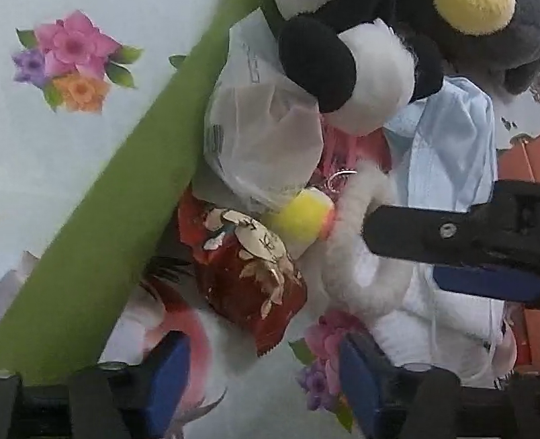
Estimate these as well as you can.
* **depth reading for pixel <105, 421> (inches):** 3.1
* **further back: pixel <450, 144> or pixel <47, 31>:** pixel <450, 144>
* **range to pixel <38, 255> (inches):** 6.4
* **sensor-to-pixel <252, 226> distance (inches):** 7.2
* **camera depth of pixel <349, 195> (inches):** 8.7
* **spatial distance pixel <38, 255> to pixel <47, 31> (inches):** 4.2
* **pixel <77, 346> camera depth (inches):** 5.5
